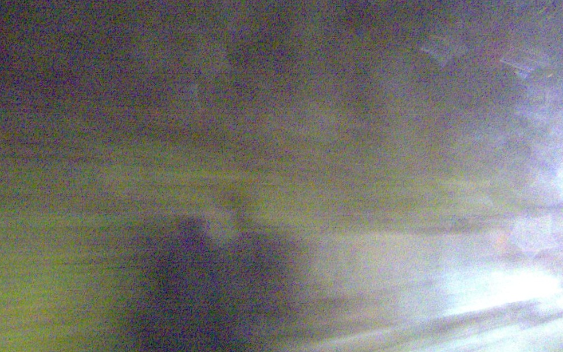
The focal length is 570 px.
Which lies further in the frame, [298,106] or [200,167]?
[298,106]

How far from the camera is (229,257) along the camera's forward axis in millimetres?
3685

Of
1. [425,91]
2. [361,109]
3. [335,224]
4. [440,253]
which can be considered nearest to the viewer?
[335,224]

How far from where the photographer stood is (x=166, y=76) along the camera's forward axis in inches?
246

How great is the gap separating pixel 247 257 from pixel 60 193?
190cm

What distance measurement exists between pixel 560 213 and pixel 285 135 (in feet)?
10.5

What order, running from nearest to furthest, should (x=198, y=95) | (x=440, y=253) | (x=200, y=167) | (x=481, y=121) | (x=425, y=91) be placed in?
1. (x=440, y=253)
2. (x=200, y=167)
3. (x=198, y=95)
4. (x=425, y=91)
5. (x=481, y=121)

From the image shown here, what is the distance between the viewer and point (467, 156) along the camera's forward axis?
30.5ft

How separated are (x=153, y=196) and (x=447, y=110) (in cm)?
658

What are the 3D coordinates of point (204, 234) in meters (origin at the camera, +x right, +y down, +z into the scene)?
(-0.53, 0.39, 3.91)

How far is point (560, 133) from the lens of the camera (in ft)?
45.7

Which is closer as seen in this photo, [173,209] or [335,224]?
[335,224]

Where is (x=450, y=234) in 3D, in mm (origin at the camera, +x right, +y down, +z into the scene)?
(1133, 379, 3845)

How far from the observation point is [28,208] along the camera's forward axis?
4.35 meters

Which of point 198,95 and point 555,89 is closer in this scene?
point 198,95

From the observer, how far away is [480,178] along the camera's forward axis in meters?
8.66

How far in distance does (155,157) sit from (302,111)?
8.67 ft

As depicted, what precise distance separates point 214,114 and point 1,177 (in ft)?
8.65

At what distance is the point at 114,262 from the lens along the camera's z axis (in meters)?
4.34

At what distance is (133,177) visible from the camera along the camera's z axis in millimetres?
5055

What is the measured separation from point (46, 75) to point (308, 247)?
12.1ft

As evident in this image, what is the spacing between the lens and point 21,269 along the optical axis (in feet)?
12.5

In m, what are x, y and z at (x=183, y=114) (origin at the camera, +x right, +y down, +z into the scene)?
(-1.07, -0.65, 6.21)
